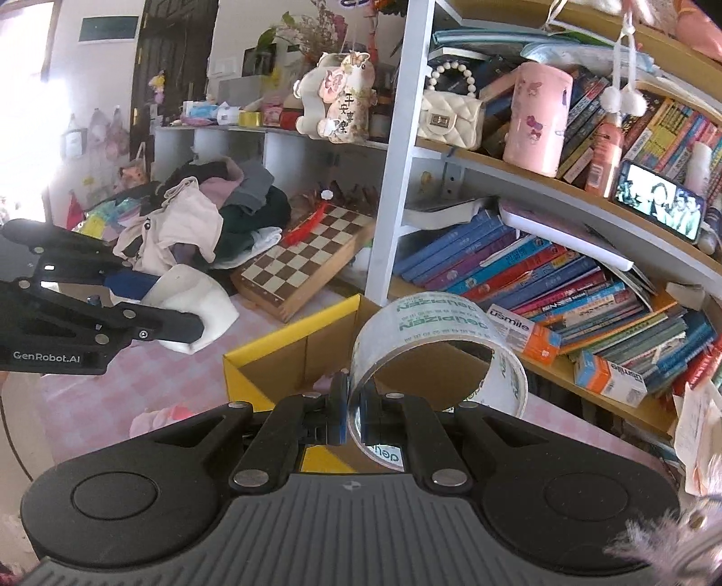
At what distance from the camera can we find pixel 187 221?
548mm

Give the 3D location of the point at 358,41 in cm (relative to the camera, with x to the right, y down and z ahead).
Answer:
(2.5, -64.3, 65.8)

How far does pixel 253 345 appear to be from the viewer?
33.6 cm

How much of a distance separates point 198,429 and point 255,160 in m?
0.794

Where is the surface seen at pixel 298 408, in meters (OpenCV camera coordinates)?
(-0.014, 0.030, 0.090)

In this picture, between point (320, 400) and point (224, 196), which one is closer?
point (320, 400)

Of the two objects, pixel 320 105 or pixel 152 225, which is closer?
pixel 320 105

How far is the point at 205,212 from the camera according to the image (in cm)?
58.4

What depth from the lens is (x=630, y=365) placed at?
0.434 m

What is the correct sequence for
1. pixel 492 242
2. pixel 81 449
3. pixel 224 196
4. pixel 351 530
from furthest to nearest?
pixel 224 196 > pixel 492 242 > pixel 81 449 > pixel 351 530

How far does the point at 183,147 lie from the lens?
120.4 cm

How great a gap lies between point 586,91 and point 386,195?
400 millimetres

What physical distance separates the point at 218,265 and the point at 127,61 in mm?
2311

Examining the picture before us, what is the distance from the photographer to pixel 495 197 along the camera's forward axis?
0.585m

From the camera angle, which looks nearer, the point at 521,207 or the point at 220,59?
the point at 521,207

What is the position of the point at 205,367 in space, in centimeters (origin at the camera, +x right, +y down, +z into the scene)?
(-20.8, 9.8, 45.2)

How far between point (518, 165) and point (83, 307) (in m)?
0.502

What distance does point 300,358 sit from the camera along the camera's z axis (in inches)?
16.16

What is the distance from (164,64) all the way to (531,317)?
2165mm

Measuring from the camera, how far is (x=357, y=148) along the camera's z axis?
889 millimetres

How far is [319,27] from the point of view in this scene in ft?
2.070

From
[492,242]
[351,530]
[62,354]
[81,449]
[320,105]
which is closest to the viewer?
[351,530]

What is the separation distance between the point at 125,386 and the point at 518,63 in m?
0.766
